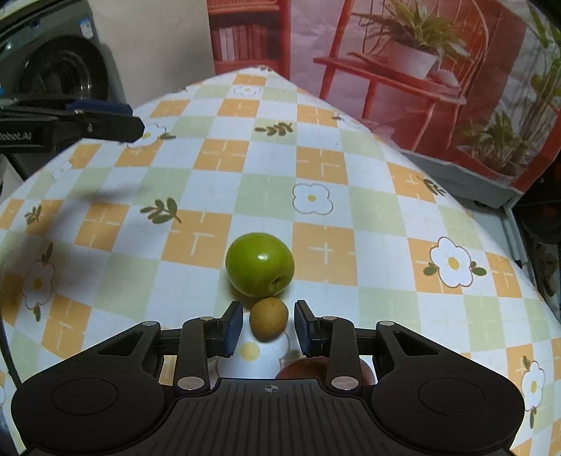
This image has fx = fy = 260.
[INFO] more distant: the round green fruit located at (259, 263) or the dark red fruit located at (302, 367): the round green fruit
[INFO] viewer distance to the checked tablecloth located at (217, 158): 0.273 metres
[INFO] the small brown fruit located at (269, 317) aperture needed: 0.027 metres
